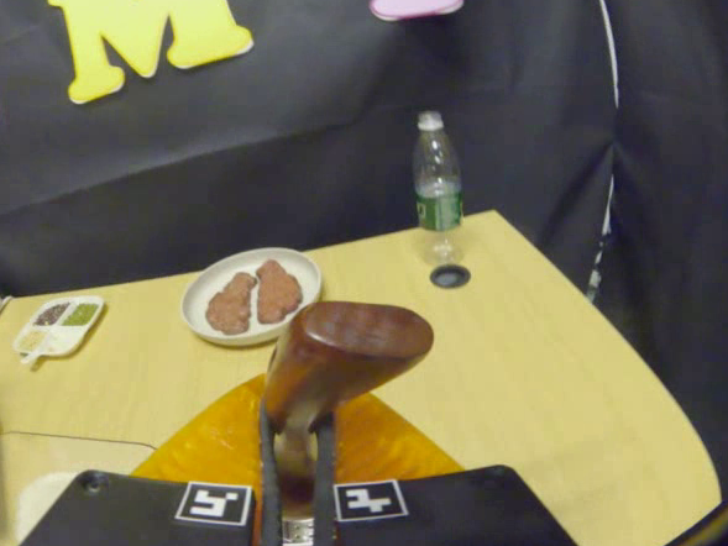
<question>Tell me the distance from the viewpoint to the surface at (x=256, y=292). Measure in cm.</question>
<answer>Around 56.3 centimetres.</answer>
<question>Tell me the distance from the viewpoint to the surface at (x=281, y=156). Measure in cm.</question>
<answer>Around 64.9 centimetres.</answer>
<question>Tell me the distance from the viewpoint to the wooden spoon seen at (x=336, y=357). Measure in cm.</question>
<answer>Around 7.8 centimetres.</answer>
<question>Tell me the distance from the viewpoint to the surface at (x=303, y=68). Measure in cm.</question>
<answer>Around 57.5 centimetres.</answer>
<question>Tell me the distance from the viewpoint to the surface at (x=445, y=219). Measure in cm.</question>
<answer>Around 53.6 centimetres.</answer>
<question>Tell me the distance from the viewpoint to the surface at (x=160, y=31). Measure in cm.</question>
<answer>Around 49.1 centimetres.</answer>
